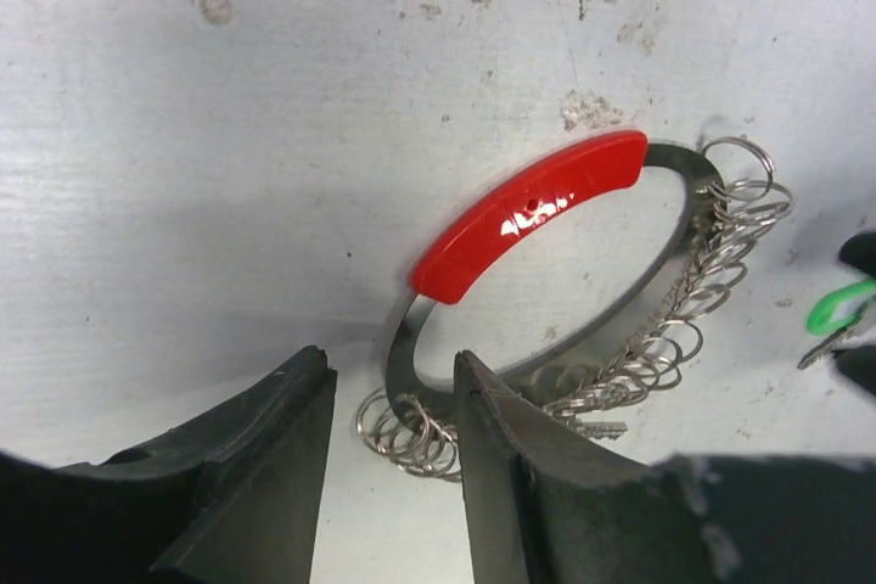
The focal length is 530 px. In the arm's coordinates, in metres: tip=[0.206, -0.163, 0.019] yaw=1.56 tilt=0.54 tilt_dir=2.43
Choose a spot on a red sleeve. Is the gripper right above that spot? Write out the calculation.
Red sleeve: pixel (528, 213)
Spot straight below the gripper: (376, 337)
Error right in the picture ≈ 0.046 m
Error up in the picture ≈ 0.035 m
Picture right, in the arm's axes = (cos(yaw), sin(yaw)) = (cos(1.56), sin(1.56)) = (0.011, 1.000)
Picture up, in the arm's axes = (-sin(yaw), cos(yaw)) = (-1.000, 0.011)
Move = error right × picture right + error up × picture up = 0.046 × (0.011, 1.000) + 0.035 × (-1.000, 0.011) = (-0.034, 0.046) m
Goal = tip + move = (0.206, -0.163) + (-0.034, 0.046) = (0.172, -0.117) m
Length of the move = √((-0.034)² + 0.046²) = 0.057 m
Lined up (within 0.02 m)? 0.057 ≥ 0.02, so no
